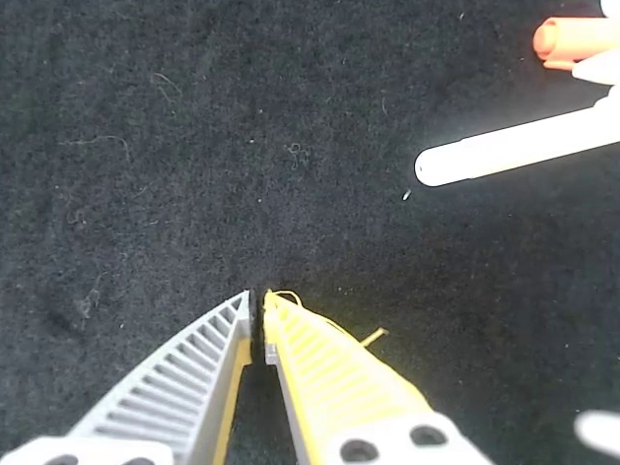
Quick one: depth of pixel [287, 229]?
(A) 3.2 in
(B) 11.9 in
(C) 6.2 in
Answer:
(C)
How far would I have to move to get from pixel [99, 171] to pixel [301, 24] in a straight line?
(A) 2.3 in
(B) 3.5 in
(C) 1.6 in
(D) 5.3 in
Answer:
(B)
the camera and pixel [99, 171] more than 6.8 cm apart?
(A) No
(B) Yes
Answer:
(B)
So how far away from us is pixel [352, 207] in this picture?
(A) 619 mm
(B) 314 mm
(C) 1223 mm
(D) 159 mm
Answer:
(D)
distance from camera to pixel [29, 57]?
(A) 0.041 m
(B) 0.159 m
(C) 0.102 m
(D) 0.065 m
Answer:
(B)
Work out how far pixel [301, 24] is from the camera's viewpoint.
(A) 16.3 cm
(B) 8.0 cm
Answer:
(A)
